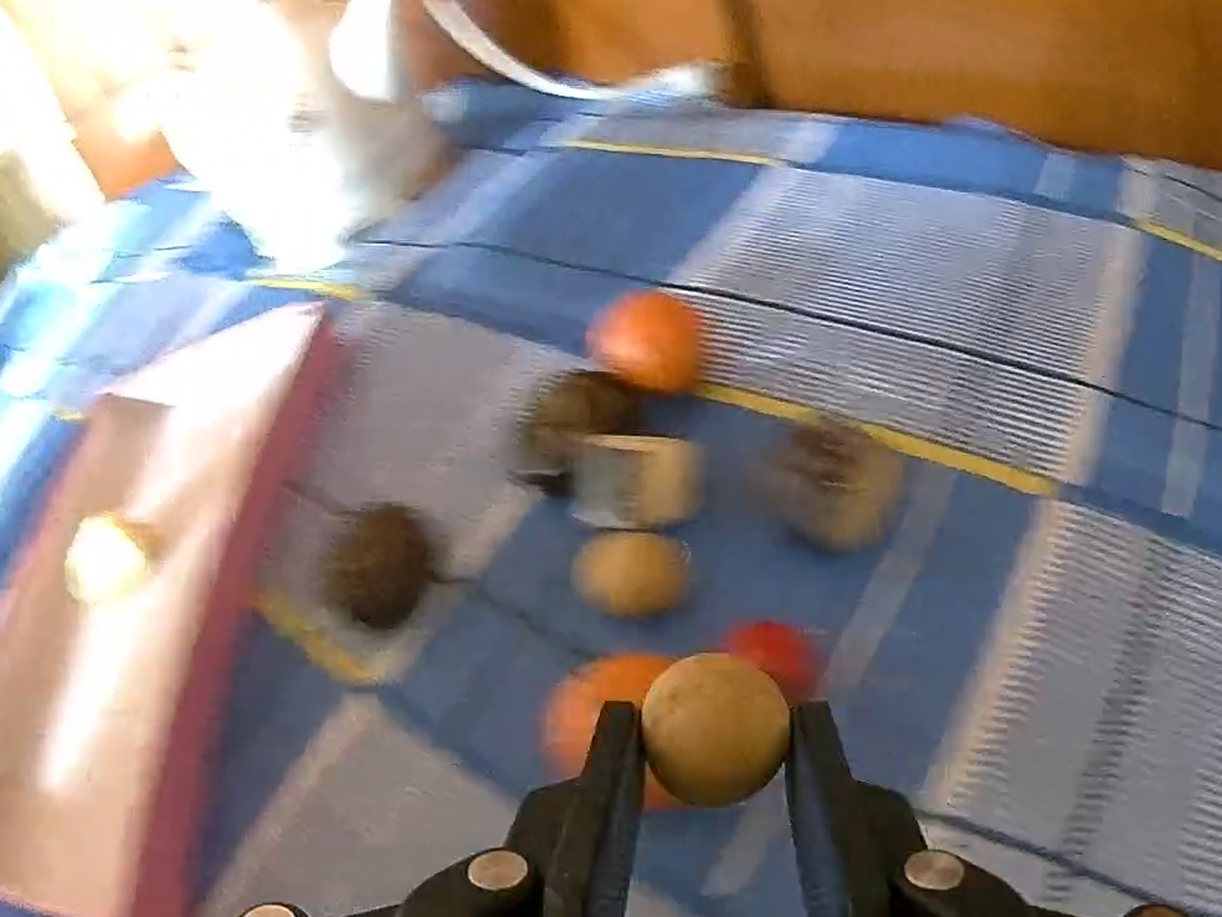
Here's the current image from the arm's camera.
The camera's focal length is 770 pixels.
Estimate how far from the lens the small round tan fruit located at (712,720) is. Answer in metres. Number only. 0.11
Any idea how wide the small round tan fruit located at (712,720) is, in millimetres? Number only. 21
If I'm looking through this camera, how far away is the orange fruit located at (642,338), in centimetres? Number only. 27
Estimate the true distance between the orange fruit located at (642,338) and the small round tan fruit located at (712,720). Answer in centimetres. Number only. 19
